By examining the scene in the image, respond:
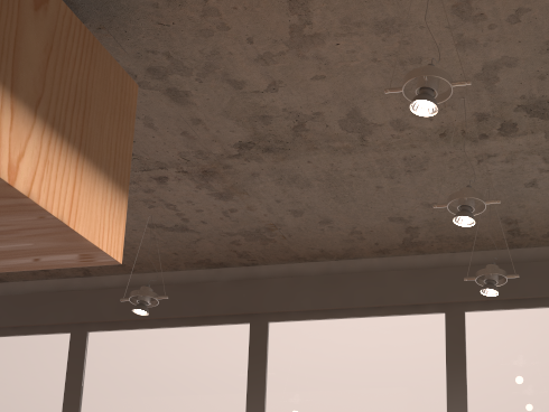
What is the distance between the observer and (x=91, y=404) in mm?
5250

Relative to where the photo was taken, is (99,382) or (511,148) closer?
(511,148)

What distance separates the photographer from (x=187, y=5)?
303cm

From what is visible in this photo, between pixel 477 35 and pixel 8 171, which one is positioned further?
pixel 477 35

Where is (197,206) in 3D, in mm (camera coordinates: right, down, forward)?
(-343, 5, 4518)

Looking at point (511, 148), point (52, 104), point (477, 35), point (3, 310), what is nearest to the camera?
point (52, 104)

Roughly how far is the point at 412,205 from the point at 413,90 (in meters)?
1.05

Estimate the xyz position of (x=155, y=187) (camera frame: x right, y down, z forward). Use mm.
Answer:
(-510, -77, 4336)

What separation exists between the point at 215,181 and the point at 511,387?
1718mm

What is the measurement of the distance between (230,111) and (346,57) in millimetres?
575

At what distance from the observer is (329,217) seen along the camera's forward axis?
180 inches

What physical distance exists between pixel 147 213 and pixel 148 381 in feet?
3.46

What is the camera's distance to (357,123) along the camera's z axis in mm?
3687

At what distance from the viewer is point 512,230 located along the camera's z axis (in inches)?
182

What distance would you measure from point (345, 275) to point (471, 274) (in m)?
0.64

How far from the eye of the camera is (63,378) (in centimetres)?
536

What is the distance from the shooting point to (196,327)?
5.23 metres

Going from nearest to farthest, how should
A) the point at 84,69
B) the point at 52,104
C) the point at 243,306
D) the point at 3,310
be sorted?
1. the point at 52,104
2. the point at 84,69
3. the point at 243,306
4. the point at 3,310

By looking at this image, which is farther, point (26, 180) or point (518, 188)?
point (518, 188)

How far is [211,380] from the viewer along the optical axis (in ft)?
16.7

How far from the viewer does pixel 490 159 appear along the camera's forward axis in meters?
3.92

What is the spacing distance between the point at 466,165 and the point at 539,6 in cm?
114

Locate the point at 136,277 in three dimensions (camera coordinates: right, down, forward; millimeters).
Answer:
(-749, 390, 5462)
